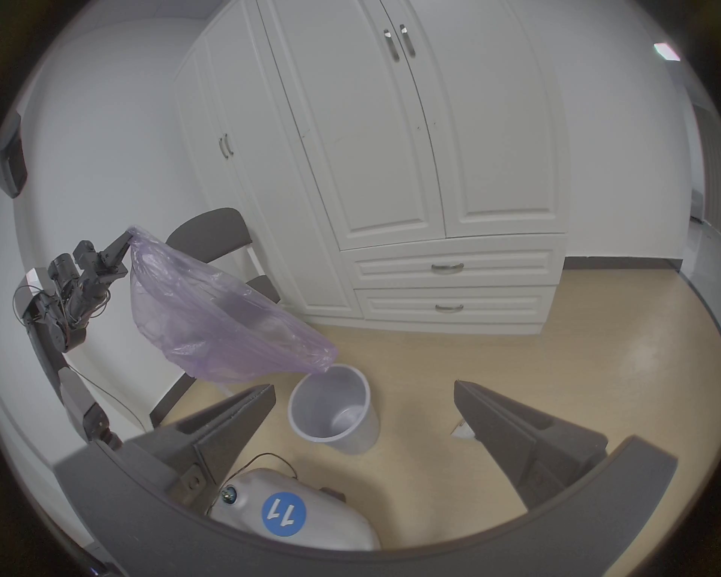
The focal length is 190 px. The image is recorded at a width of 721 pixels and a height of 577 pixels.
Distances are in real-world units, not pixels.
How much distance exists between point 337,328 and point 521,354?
0.895 meters

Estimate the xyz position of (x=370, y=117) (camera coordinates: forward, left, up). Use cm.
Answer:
(44.7, -2.9, 49.1)

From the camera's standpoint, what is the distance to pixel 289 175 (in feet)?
2.114

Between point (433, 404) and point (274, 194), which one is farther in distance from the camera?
point (274, 194)

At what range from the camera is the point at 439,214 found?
0.548 m

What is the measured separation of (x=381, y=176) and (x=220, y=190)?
84.7cm

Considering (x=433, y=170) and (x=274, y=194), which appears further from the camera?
(x=274, y=194)

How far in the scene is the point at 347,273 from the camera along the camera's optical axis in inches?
32.20

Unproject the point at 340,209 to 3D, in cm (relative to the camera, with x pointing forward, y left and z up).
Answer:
(66.1, 7.1, 28.1)

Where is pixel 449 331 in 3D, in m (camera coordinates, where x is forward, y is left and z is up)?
(0.799, -0.389, -0.184)

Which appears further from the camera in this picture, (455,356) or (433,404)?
(455,356)

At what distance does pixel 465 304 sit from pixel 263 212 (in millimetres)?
942

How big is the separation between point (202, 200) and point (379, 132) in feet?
3.591

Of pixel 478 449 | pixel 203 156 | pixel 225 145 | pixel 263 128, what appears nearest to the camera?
pixel 478 449

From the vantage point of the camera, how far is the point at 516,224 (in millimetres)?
462

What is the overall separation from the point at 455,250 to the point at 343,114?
1.801 ft

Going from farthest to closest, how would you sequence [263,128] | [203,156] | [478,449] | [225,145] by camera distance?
[203,156] > [225,145] > [263,128] > [478,449]

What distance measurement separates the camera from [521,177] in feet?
1.273

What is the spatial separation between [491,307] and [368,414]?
0.575 metres

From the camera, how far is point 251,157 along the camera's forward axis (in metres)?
0.646

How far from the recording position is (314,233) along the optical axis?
762mm

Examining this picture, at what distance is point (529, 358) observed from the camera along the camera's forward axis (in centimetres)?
57.4

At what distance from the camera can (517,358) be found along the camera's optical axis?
593 mm
